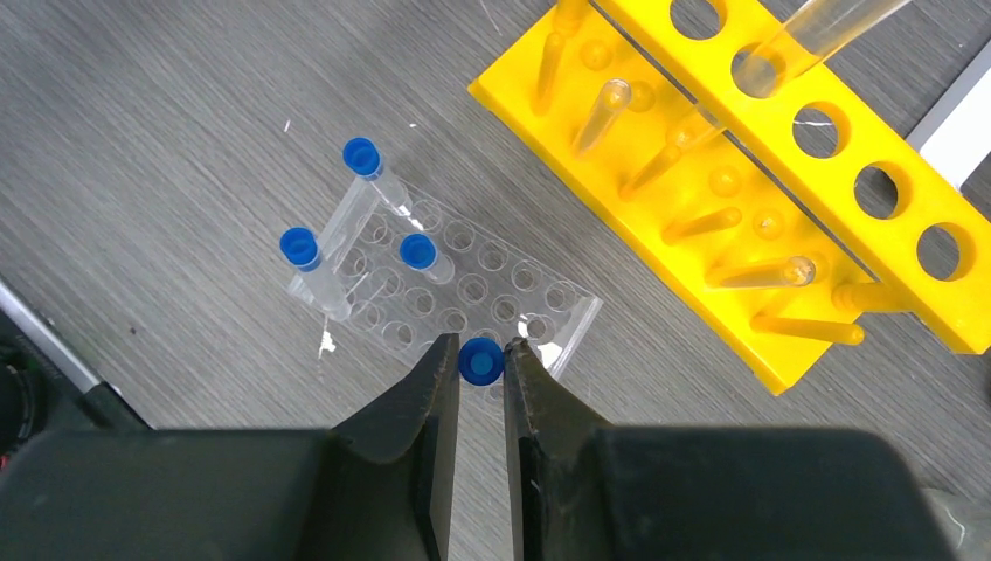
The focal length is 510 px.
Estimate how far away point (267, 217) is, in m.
0.277
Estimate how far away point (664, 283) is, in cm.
27.5
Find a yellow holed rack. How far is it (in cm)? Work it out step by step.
Pixel: (713, 227)
Edge pixels: (664, 281), (852, 92)
Span in pixels = √((852 − 664)² + (281 − 92)²) = 267 px
Actual span ≈ 11.4 cm
Depth = focal length × actual span ÷ span in pixels = 510 × 11.4 ÷ 267 = 21.8 cm
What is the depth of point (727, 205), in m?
0.262
